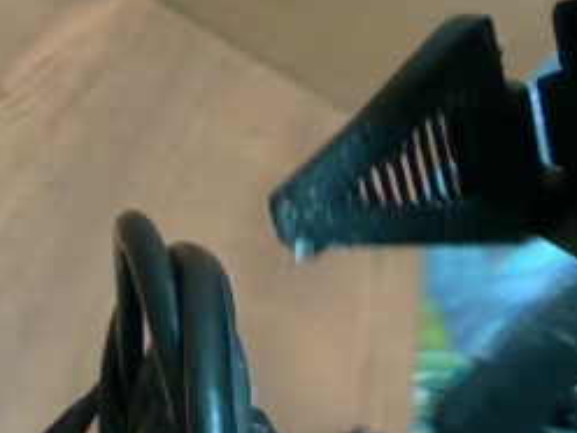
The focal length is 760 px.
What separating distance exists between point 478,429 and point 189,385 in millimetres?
45

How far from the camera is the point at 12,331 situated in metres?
0.492

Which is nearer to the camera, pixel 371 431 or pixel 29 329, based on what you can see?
pixel 29 329

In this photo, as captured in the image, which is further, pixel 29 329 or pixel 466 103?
pixel 29 329

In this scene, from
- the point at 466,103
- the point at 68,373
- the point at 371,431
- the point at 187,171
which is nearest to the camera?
the point at 466,103

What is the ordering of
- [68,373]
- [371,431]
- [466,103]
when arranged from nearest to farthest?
[466,103] < [68,373] < [371,431]

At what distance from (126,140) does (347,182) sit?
0.492 meters

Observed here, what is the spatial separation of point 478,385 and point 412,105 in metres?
0.107

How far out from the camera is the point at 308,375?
60.3cm

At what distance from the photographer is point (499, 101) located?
20.7 cm

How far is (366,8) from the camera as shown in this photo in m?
0.787

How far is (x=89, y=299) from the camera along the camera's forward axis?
539mm

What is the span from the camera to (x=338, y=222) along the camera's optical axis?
201 millimetres

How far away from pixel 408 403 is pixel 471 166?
0.463 meters

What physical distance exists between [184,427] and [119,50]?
0.700m

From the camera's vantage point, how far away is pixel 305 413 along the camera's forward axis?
0.579 m

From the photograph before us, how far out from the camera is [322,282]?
26.62 inches

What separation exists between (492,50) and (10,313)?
398mm

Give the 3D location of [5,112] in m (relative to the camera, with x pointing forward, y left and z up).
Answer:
(0.607, 0.236, 0.086)

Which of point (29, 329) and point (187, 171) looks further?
point (187, 171)

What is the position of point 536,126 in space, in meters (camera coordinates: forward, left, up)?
(0.214, -0.068, 0.025)

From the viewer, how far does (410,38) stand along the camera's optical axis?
2.628 feet

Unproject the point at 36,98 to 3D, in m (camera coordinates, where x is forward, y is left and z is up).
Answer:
(0.635, 0.219, 0.102)
